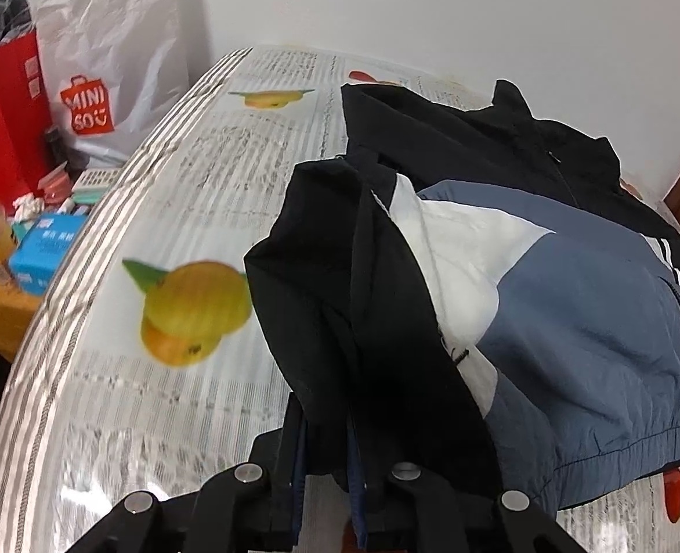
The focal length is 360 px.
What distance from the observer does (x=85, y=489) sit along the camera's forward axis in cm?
9.5

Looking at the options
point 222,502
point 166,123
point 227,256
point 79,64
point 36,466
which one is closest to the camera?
point 222,502

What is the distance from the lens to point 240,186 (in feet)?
0.74

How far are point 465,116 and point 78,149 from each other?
532mm

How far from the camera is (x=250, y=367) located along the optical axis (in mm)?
148

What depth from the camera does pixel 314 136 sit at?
282 millimetres

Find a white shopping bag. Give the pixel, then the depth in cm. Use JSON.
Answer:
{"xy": [115, 60], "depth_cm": 32.9}

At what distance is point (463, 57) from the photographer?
44.8cm

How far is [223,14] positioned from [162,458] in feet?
1.81

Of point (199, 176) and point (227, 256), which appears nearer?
point (227, 256)

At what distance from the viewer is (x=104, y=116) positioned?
37.9 centimetres

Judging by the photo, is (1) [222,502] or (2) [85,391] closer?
(1) [222,502]

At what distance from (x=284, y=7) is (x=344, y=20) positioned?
0.09 m

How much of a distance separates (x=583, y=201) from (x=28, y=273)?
62.2 centimetres

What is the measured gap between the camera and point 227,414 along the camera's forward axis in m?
0.13

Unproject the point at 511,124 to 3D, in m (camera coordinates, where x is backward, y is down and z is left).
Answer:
(-0.333, -0.169, -0.185)

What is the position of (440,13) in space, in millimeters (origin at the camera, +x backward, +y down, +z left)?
(-398, -382, -147)

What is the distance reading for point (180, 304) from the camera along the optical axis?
6.34 inches
